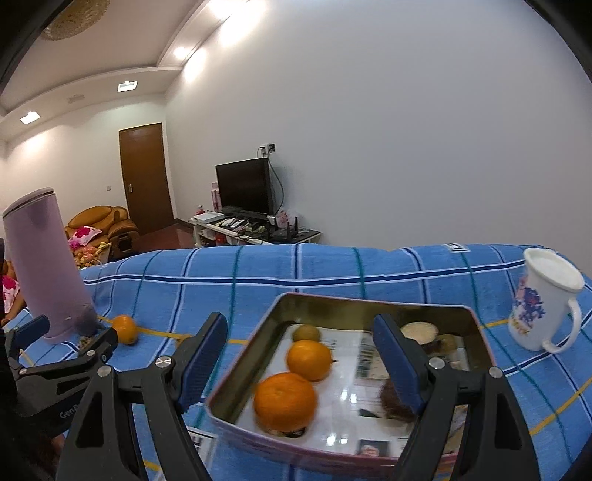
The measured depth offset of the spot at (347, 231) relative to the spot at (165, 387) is 1397 millimetres.
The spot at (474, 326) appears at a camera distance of 159 millimetres.
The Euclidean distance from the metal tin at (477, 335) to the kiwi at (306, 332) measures 165 millimetres.
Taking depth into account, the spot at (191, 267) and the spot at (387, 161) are 1167 millimetres apart.
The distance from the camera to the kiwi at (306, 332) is 207 millimetres.
